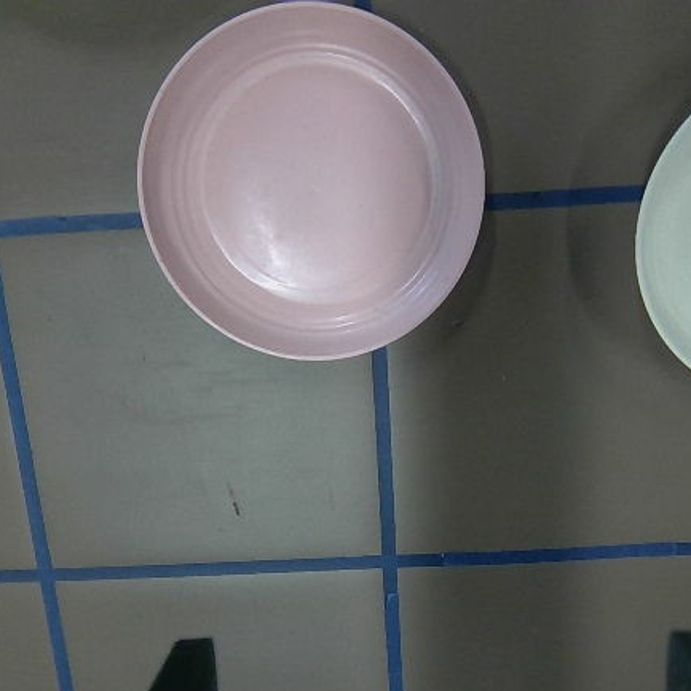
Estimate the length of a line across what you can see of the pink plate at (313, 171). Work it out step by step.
Real size ~ 20.4 cm
Edge pixels: (139, 180), (484, 180)
Size in the image = 484 - 139 = 345 px
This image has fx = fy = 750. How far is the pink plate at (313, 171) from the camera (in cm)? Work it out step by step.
Distance = focal length * real size / size in the image = 750 * 20.4 / 345 = 44.3 cm
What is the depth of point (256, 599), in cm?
54.2
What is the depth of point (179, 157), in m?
0.45
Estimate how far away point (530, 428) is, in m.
0.50
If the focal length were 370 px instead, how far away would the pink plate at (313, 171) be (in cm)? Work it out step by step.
Distance = focal length * real size / size in the image = 370 * 20.4 / 345 = 21.9 cm
